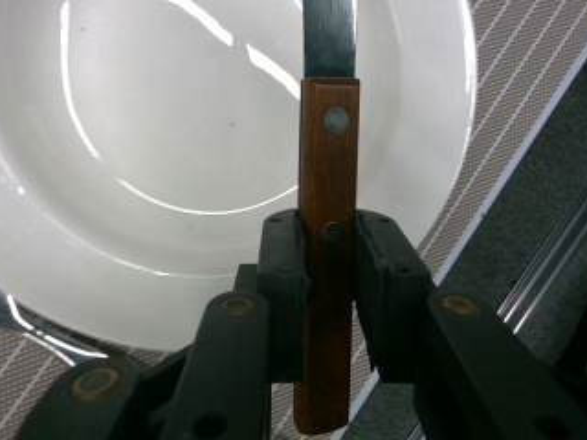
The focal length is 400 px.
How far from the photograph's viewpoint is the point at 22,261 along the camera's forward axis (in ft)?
0.444

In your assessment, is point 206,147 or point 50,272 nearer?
point 50,272

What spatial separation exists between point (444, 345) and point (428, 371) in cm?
1.1

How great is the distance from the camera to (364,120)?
167 mm

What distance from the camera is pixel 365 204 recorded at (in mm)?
158

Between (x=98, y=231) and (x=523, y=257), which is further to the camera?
(x=523, y=257)

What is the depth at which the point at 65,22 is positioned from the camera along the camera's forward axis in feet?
0.505

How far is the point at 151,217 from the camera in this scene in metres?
0.163

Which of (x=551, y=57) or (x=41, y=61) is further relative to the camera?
(x=551, y=57)

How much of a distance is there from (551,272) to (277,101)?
0.970 m

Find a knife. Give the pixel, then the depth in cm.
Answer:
(327, 184), 8.4 cm

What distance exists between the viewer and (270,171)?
17.2 cm

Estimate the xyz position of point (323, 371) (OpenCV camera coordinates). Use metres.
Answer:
(0.007, 0.036, 0.094)

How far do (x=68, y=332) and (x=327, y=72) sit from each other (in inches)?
6.04

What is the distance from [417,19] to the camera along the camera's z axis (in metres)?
0.162

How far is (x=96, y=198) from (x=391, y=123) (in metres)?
0.122

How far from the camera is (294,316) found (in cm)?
7.2

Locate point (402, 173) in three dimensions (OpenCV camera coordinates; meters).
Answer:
(0.043, -0.019, 0.158)
